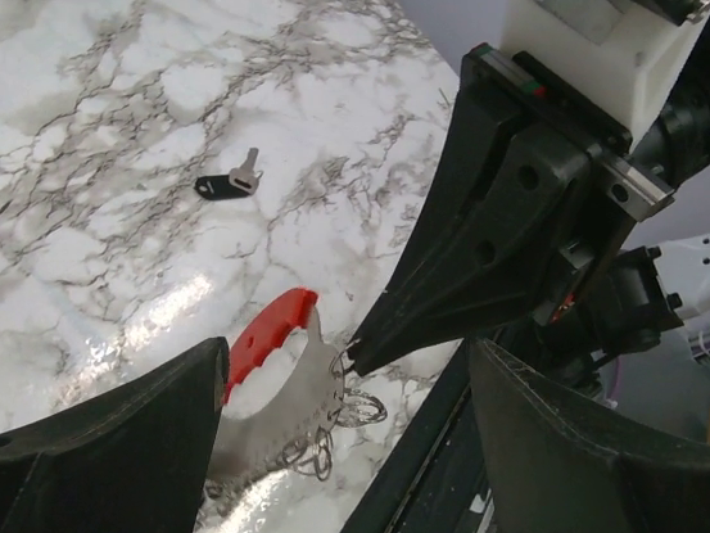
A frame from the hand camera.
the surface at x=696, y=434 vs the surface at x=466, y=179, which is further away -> The surface at x=696, y=434
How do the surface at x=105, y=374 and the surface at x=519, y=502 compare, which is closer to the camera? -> The surface at x=519, y=502
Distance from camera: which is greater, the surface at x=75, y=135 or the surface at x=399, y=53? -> The surface at x=399, y=53
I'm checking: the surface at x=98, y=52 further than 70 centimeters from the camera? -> No
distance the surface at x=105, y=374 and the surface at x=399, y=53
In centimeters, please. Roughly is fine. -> 52 centimeters
